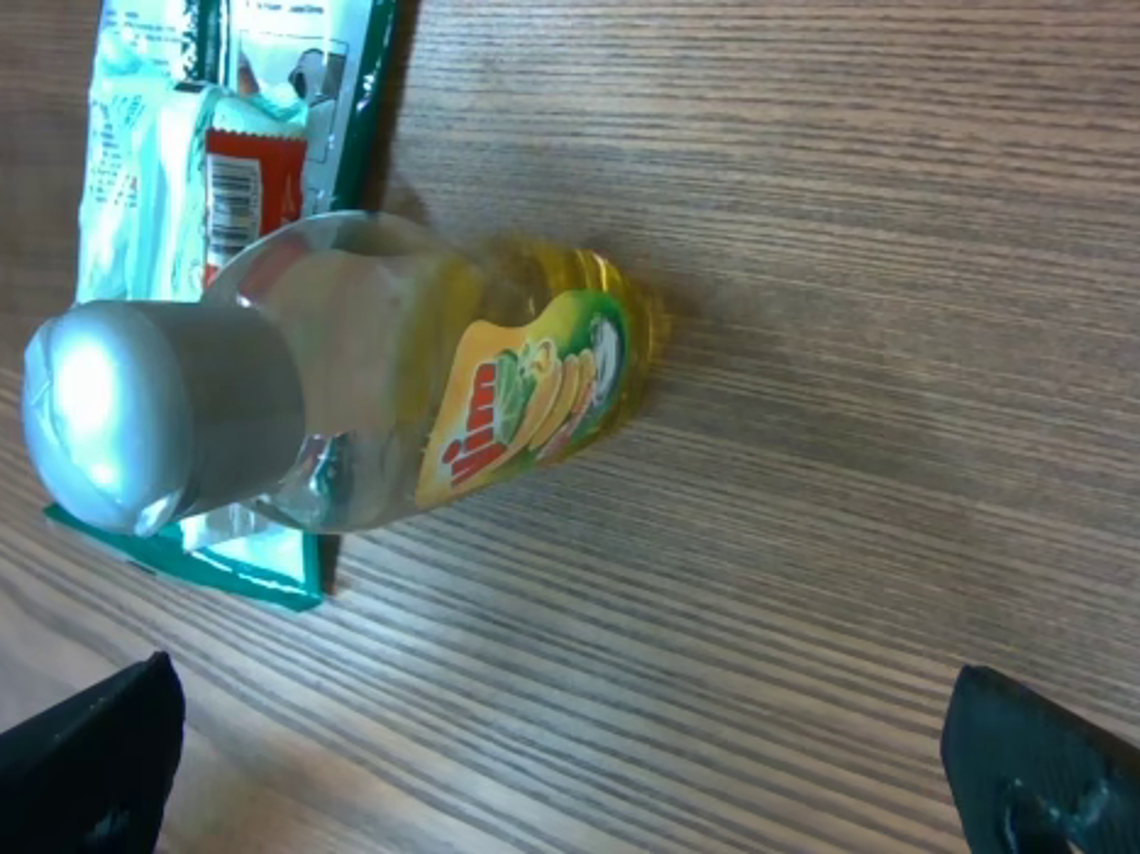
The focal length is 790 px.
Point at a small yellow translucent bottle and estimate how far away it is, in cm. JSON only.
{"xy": [389, 367], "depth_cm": 13.1}
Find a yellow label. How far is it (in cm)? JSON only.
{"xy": [530, 398], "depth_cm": 17.1}
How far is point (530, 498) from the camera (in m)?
0.26
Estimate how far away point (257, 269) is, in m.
0.12
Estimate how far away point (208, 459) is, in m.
0.10
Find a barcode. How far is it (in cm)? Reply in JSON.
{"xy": [233, 172], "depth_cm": 23.2}
